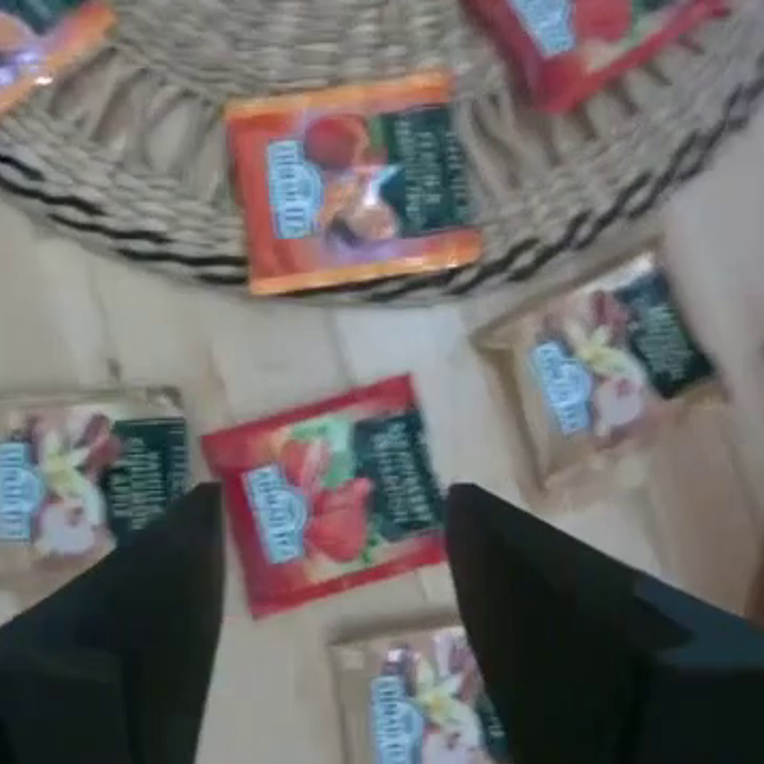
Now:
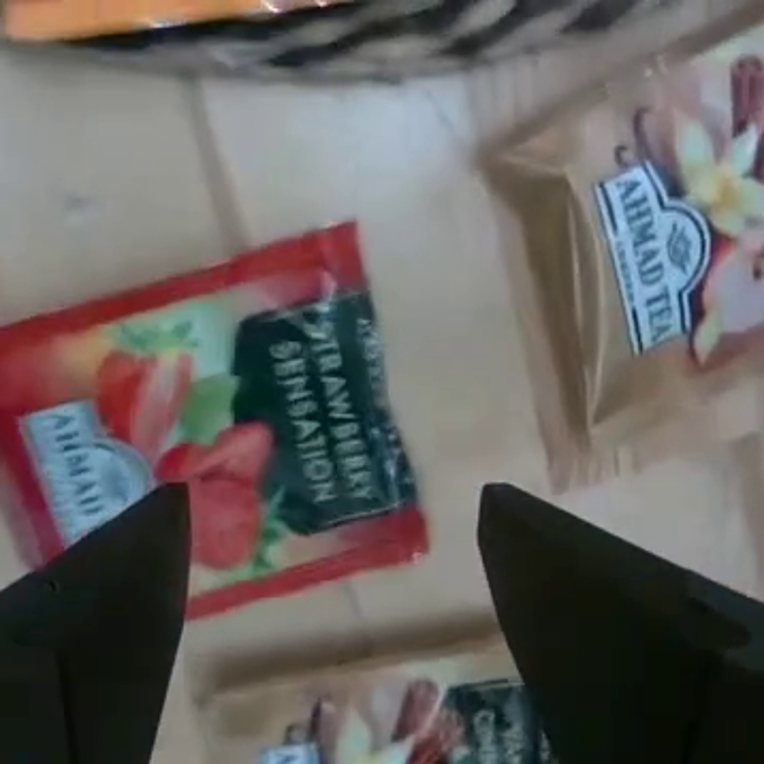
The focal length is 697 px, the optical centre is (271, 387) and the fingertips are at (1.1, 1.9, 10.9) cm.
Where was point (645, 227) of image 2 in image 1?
[555, 372]
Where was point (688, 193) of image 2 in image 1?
[575, 355]
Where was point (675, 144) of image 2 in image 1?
[566, 331]
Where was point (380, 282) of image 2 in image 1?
[425, 403]
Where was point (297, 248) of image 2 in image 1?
[382, 386]
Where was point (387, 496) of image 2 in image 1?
[435, 520]
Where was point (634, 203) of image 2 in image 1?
[548, 360]
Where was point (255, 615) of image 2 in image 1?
[363, 593]
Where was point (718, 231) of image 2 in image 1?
[595, 373]
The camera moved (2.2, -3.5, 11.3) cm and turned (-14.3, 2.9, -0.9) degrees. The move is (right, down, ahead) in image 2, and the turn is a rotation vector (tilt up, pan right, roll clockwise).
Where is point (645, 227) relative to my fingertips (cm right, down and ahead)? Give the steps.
Match in image 1: (555, 372)
Lens distortion: small
Corrected for the turn = (555, 372) rotated by (14.3, -2.9, 0.9) degrees = (526, 200)
Shift in x = 526 - 645 = -119 px
Pixels from centre = 526 - 271 = 255 px
Depth = (focal length · move right - pixels from centre · move ahead) / shift = (697 · 2.2 - 255 · 11.3) / (-119) = (1533.4 - 2881.5) / (-119) = -1348.1 / (-119) = 11.3 cm
Right of the camera = (x - centre x) · depth / focal length = (645 - 271) · 11.3 / 697 = 6.1 cm
Down from the camera = (y - centre y) · depth / focal length = (227 - 387) · 11.3 / 697 = -2.6 cm
From the fingertips = (right, down, depth) - fingertips = (6.1, -2.6, 11.3) - (1.1, 1.9, 10.9) = (5.0, -4.5, 0.4) cm
Is that point where the fingertips would close? no
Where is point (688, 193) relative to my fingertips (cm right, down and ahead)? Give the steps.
Match in image 1: (575, 355)
Lens distortion: small
Corrected for the turn = (575, 355) rotated by (14.3, -2.9, 0.9) degrees = (548, 182)
Shift in x = 548 - 688 = -140 px
Pixels from centre = 548 - 271 = 277 px
Depth = (focal length · move right - pixels from centre · move ahead) / shift = (697 · 2.2 - 277 · 11.3) / (-140) = (1533.4 - 3130.1) / (-140) = -1596.7 / (-140) = 11.4 cm
Right of the camera = (x - centre x) · depth / focal length = (688 - 271) · 11.4 / 697 = 6.8 cm
Down from the camera = (y - centre y) · depth / focal length = (193 - 387) · 11.4 / 697 = -3.2 cm
From the fingertips = (right, down, depth) - fingertips = (6.8, -3.2, 11.4) - (1.1, 1.9, 10.9) = (5.7, -5.1, 0.5) cm
Is that point where the fingertips would close? no
